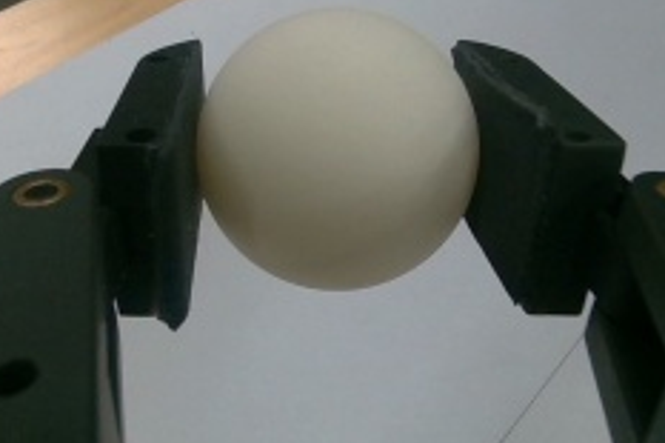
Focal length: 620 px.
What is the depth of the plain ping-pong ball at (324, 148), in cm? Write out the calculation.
Physical span: about 4.4 cm
Edge pixels: (198, 148), (475, 148)
Apparent span = 475 - 198 = 277 px
Distance = focal length * physical span / apparent span = 620 * 4.4 / 277 = 9.8 cm
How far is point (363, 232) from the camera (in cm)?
9.2
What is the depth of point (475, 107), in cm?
10.3
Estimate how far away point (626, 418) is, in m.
0.070
